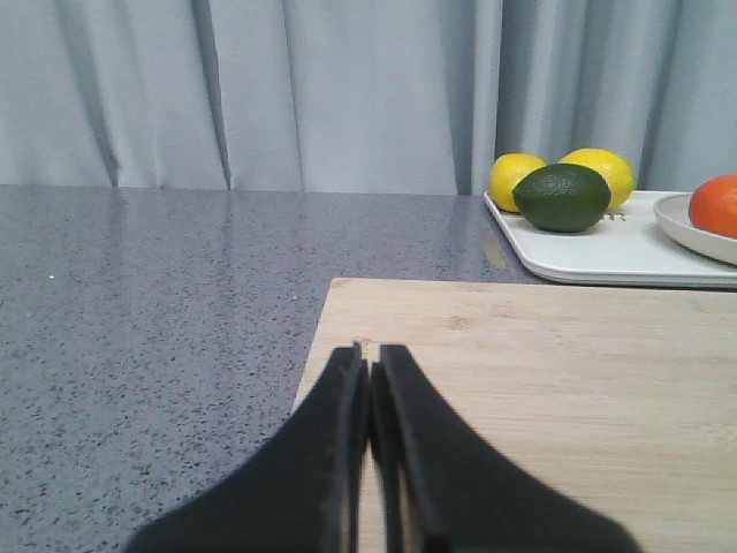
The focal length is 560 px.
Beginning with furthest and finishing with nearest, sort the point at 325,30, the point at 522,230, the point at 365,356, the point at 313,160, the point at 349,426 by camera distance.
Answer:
the point at 313,160 > the point at 325,30 > the point at 522,230 > the point at 365,356 > the point at 349,426

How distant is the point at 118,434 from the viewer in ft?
0.84

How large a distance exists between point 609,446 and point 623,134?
54.5 cm

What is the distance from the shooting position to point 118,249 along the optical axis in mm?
494

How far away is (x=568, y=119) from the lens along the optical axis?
0.72 metres

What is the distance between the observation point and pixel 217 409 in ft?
0.90

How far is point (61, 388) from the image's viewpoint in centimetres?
29.1

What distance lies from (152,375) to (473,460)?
265 millimetres

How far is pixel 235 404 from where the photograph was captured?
0.28m

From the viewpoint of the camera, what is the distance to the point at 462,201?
2.200ft

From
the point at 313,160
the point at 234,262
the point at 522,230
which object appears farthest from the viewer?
the point at 313,160

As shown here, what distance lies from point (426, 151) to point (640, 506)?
0.53 m

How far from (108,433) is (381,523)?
5.60 inches

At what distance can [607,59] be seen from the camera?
2.237 ft

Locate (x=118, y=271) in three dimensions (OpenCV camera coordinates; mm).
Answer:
(-197, 16, 445)

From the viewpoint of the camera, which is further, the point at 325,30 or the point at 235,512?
the point at 325,30

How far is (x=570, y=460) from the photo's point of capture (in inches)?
8.77

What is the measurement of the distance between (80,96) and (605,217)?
1.994 ft

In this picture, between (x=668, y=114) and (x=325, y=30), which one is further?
(x=668, y=114)

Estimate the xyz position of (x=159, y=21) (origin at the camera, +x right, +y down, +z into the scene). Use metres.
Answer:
(-0.232, -0.254, 0.629)

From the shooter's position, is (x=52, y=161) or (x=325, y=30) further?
(x=52, y=161)

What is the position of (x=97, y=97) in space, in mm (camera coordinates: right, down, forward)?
(-320, -181, 670)

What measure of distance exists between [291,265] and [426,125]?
296 millimetres
